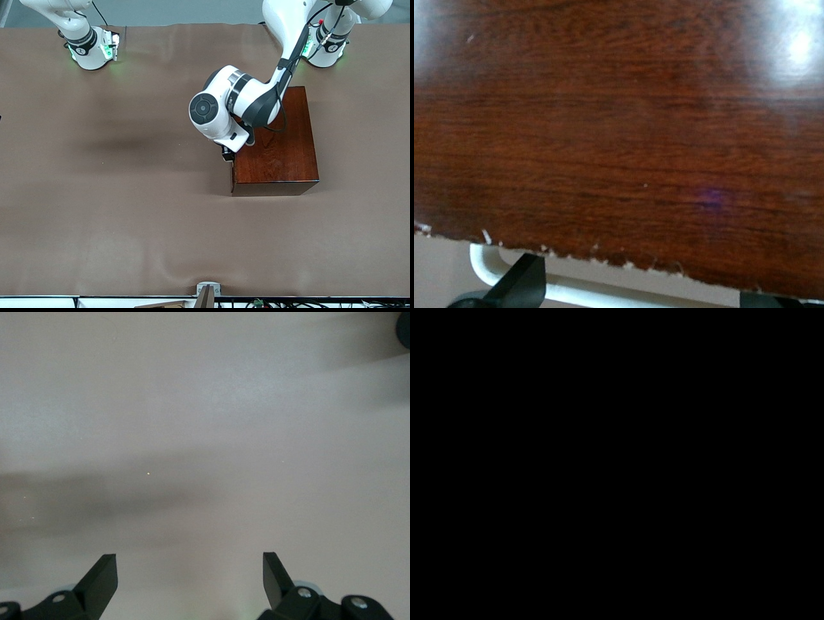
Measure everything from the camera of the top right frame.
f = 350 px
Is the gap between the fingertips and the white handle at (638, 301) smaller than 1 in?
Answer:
yes
